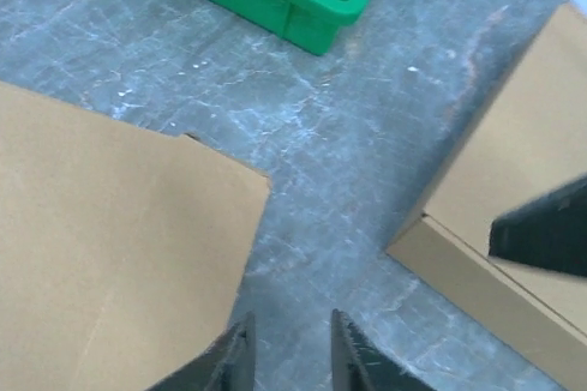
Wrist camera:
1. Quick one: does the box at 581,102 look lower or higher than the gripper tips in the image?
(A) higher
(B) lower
A
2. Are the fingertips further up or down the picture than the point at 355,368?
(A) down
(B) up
B
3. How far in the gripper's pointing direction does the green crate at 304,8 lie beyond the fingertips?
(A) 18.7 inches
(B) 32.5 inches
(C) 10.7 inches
C
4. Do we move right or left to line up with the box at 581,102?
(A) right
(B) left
A
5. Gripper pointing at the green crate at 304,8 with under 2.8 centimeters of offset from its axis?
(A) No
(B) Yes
B
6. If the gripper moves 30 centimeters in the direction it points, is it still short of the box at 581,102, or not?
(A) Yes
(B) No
B
